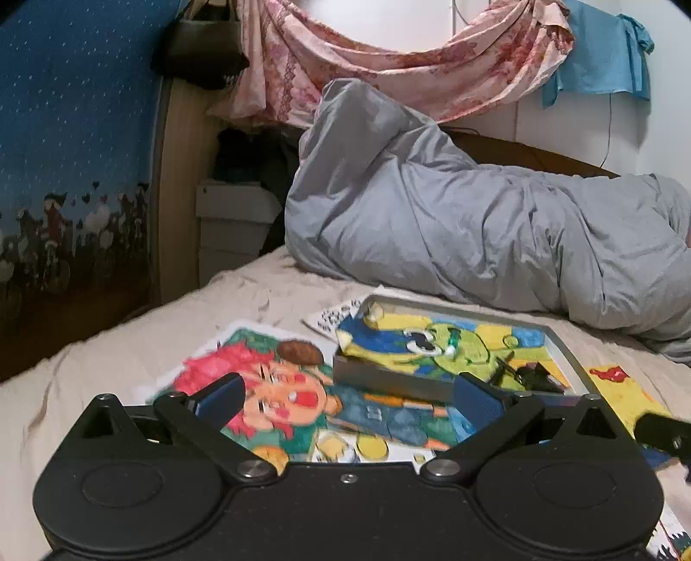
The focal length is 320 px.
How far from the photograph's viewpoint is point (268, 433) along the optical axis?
10.85 inches

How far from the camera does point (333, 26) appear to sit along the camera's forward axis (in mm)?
1057

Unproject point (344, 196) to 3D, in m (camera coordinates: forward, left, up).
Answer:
(0.820, 0.012, 0.267)

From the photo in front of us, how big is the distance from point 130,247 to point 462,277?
3.264ft

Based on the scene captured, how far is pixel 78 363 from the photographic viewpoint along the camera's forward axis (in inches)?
11.59

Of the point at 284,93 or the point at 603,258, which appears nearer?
the point at 603,258

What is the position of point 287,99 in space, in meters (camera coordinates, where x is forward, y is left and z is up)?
(1.111, 0.248, 0.803)

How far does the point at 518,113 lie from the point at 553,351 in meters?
1.247

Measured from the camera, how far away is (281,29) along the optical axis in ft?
3.242

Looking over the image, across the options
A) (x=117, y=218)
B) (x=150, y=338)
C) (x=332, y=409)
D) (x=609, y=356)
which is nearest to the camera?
(x=332, y=409)

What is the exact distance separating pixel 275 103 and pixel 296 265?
0.740 m

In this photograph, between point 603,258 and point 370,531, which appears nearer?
point 370,531

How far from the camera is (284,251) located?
95.2 cm

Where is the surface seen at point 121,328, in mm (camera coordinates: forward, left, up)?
(406, 350, -47)

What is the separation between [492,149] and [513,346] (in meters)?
1.070

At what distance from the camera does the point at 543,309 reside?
67.6cm

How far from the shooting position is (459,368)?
16.94 inches

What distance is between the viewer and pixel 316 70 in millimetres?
1063

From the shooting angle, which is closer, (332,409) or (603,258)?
(332,409)

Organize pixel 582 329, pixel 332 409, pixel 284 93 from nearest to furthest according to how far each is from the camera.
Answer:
pixel 332 409
pixel 582 329
pixel 284 93

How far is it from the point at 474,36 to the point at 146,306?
5.419 ft

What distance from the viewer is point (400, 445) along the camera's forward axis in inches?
11.42

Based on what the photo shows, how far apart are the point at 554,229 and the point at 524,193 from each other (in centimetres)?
21.0
